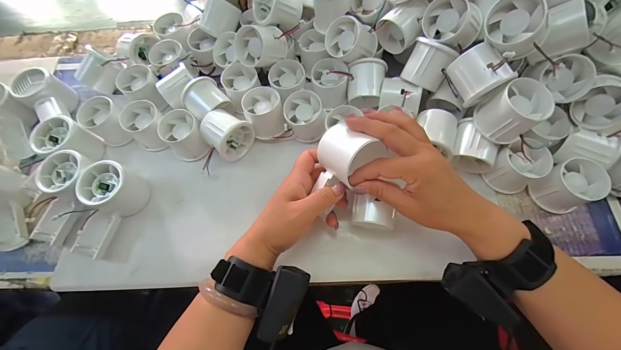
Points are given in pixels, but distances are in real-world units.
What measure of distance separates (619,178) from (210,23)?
563mm

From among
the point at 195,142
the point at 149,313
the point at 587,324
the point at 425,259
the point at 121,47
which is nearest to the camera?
the point at 587,324

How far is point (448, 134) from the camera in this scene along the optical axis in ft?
1.111

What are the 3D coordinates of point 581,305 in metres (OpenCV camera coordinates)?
(0.232, 0.112, 0.235)

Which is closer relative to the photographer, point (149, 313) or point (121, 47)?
point (121, 47)

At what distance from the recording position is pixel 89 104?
389 mm

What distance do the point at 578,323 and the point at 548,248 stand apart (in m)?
0.064

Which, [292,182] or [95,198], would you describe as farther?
[95,198]

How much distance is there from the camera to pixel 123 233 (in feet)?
1.170

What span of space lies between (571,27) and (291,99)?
0.315 m

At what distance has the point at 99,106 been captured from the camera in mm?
395

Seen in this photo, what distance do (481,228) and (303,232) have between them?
167 mm

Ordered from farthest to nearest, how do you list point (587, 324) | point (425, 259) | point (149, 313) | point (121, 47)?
1. point (149, 313)
2. point (121, 47)
3. point (425, 259)
4. point (587, 324)

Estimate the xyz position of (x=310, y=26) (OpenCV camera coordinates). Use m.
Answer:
(0.000, -0.223, 0.414)

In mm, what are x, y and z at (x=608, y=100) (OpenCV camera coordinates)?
(334, -84, 309)

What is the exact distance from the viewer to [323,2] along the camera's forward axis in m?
0.364

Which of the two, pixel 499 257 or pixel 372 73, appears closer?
pixel 499 257

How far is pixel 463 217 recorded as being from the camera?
0.247m

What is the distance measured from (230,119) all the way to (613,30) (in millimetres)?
478

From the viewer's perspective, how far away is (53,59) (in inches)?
18.87

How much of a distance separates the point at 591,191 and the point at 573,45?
162mm

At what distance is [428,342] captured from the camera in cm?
45.4

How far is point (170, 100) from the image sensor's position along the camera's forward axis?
0.391 meters
